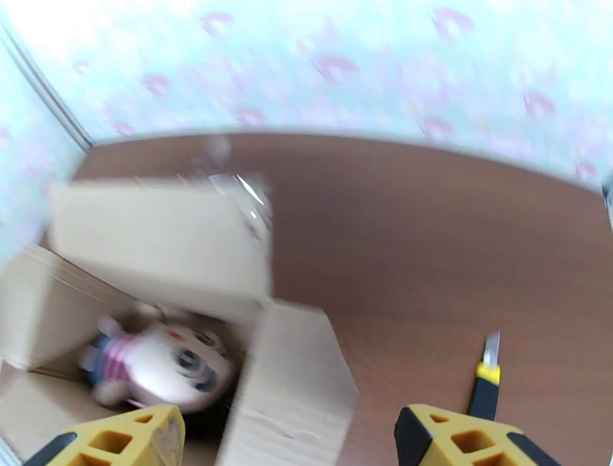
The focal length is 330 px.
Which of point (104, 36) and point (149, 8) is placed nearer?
point (149, 8)

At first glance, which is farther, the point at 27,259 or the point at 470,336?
the point at 470,336

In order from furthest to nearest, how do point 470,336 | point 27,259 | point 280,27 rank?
point 280,27 > point 470,336 > point 27,259

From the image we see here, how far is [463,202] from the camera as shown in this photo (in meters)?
0.385

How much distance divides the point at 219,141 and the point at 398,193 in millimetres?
302

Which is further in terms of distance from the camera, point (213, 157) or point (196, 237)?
point (213, 157)

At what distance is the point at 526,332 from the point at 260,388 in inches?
12.55

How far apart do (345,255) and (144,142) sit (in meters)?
0.455

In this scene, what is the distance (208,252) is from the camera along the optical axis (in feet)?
0.681

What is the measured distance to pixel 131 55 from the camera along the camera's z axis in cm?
42.0

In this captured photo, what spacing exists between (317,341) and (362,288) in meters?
0.186

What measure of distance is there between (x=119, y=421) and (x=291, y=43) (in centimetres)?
46.8

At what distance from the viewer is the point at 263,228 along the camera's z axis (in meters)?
0.195

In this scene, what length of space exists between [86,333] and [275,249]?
253 mm

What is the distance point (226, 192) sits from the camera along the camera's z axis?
0.194m

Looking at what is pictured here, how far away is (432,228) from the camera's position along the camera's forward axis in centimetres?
37.7

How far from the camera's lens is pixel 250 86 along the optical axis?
18.38 inches

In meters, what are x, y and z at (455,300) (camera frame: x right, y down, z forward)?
(0.181, 0.049, 0.334)

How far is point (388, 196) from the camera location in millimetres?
407

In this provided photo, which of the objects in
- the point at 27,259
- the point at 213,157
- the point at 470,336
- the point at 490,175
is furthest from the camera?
the point at 213,157

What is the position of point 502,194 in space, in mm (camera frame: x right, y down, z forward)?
(293, -89, 381)

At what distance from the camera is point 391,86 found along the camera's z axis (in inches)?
16.03

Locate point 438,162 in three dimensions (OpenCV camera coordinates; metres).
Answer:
(0.205, -0.136, 0.419)
